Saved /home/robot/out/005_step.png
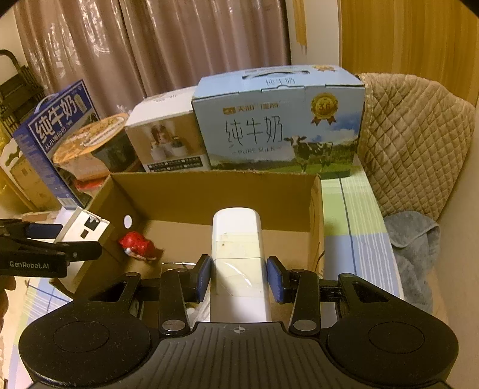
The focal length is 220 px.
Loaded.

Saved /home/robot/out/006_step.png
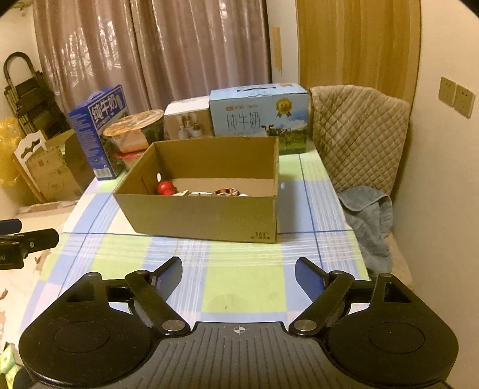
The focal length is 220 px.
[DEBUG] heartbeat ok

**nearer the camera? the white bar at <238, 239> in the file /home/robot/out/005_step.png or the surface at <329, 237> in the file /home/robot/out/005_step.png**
The white bar at <238, 239> in the file /home/robot/out/005_step.png.

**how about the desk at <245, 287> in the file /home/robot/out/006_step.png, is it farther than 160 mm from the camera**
Yes.

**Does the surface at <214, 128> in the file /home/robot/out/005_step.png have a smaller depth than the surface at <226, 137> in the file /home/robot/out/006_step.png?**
Yes.

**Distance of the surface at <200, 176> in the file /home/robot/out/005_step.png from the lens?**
~301 mm.

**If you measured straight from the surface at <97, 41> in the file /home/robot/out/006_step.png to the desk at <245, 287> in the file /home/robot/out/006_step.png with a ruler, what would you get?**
~1866 mm.

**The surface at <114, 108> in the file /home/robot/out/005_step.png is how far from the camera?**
~1296 mm.

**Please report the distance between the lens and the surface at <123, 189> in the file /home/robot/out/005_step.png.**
~363 mm.

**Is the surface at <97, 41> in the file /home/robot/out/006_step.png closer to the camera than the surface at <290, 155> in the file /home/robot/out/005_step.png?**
No.

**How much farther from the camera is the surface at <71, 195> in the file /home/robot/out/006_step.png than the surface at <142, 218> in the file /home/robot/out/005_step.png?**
718 mm.

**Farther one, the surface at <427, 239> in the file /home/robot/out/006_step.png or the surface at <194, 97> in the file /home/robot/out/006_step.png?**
The surface at <194, 97> in the file /home/robot/out/006_step.png.

